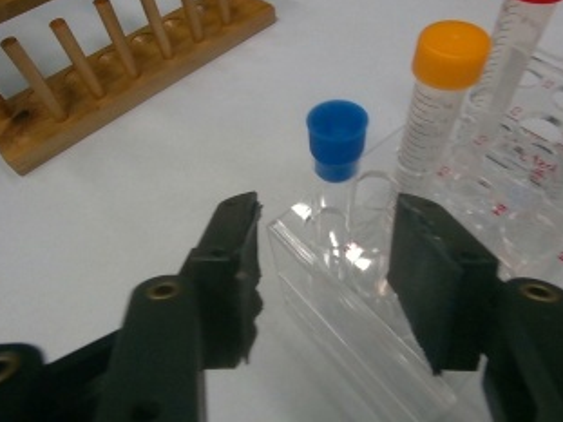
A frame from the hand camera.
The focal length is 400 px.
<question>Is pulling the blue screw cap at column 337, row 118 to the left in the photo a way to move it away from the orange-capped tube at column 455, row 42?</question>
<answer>yes</answer>
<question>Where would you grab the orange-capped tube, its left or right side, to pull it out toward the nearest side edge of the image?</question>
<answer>right</answer>
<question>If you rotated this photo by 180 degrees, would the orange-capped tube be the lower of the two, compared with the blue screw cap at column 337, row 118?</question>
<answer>yes</answer>
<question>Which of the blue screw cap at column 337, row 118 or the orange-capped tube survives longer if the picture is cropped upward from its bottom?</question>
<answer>the orange-capped tube</answer>
